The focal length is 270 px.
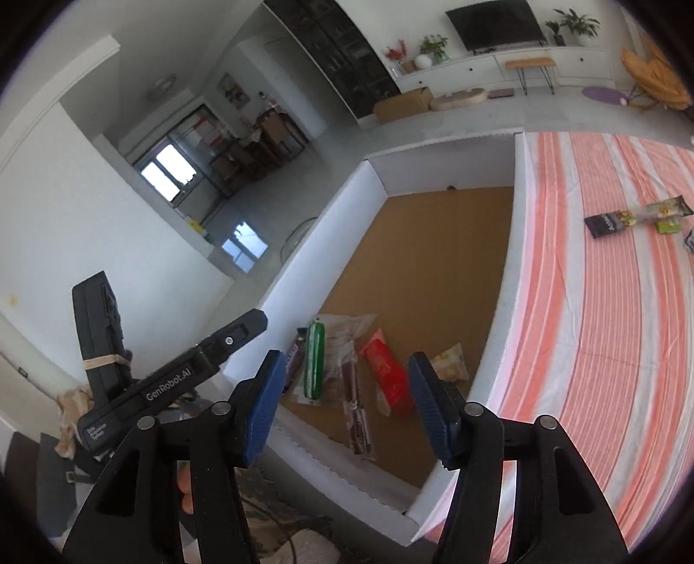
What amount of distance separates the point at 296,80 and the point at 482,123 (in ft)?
10.627

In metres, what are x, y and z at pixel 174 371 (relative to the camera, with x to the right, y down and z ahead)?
(-0.100, 0.050, 0.130)

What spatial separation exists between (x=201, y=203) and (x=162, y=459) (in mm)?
5053

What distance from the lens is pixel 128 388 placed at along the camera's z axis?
117 millimetres

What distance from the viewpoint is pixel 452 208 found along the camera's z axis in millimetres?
393

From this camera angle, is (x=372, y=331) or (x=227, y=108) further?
(x=227, y=108)

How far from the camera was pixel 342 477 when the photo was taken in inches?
6.45

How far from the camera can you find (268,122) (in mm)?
3283

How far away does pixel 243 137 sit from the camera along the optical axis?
398.4 cm

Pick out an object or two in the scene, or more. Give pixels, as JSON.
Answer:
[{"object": "striped worktop", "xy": [607, 347]}, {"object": "dark-ended long packet", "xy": [633, 217]}]

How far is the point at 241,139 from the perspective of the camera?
3.892 m

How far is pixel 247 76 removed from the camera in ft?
10.134

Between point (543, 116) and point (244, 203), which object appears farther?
point (244, 203)

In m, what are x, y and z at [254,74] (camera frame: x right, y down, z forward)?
(-1.380, -3.289, 3.014)

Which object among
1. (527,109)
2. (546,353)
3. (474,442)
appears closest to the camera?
(474,442)

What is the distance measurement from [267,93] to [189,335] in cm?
375.2

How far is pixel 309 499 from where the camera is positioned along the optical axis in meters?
0.233

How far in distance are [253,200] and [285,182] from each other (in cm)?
61.2
